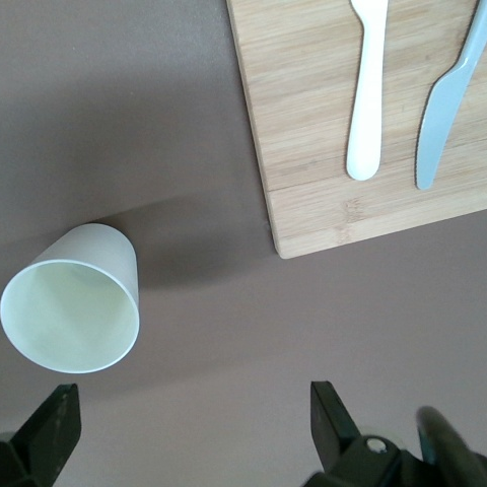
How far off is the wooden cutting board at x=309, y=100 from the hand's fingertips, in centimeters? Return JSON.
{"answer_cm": 18.5}
